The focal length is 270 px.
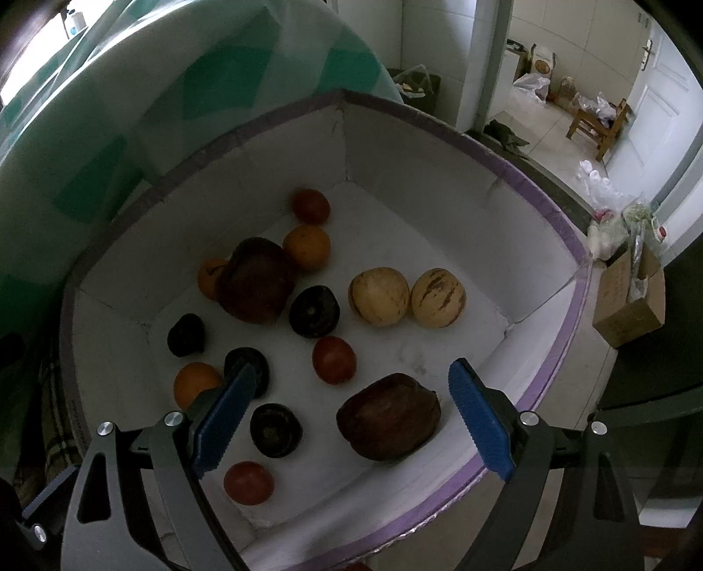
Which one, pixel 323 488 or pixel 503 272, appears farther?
pixel 503 272

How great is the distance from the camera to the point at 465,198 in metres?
0.193

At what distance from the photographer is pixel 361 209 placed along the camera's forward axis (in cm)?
27.3

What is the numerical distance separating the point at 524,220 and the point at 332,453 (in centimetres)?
22.2

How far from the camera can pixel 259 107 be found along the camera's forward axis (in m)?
0.166

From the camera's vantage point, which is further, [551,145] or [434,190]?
[551,145]

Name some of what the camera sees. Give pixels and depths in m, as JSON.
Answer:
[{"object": "white box", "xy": [439, 175], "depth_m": 0.198}]

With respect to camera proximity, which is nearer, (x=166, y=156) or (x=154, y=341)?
(x=166, y=156)

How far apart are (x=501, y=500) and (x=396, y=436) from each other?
0.358 feet

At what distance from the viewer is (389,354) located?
211mm

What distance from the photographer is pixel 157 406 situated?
17.8cm

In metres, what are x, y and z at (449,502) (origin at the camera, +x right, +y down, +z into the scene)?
(0.036, 0.079, 0.073)

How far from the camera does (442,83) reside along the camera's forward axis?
2.692 feet

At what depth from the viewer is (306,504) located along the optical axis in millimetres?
160

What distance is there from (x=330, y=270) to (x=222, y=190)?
122 mm

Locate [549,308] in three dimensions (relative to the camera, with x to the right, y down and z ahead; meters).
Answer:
(0.136, 0.012, 0.151)

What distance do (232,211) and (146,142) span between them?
108 mm

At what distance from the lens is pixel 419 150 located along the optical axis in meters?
0.196
